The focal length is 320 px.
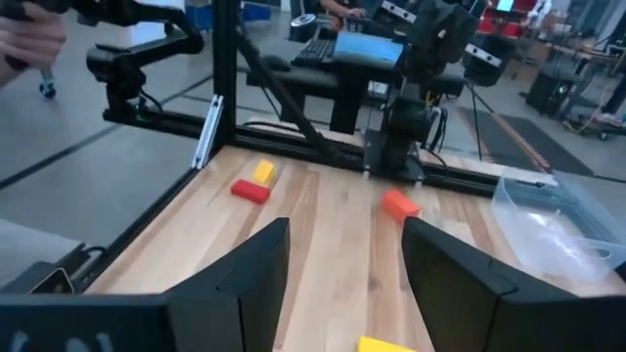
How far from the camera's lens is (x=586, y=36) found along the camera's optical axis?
4252 mm

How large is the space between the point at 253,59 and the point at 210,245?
1.162 feet

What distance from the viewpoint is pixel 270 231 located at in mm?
93

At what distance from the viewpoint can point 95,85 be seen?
3.099m

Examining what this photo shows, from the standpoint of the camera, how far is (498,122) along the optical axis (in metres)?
3.757

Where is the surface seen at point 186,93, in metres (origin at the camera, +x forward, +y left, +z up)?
(3.190, 1.322, 0.852)

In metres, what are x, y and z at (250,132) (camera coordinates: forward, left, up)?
(0.714, 0.150, 0.102)

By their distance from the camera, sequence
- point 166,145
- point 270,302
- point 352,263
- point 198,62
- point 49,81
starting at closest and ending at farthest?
point 270,302 → point 352,263 → point 166,145 → point 49,81 → point 198,62

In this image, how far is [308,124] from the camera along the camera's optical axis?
2.130ft

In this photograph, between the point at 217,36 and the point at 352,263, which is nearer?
the point at 352,263

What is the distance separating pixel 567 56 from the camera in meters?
4.413

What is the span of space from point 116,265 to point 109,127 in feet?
8.225

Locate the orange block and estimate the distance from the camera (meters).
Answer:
(399,203), 0.538 meters

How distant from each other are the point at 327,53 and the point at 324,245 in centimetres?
90.6

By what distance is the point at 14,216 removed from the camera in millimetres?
1548

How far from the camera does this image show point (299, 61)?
1075 millimetres

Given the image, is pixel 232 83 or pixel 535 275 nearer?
pixel 535 275

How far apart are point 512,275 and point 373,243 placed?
16.85 inches
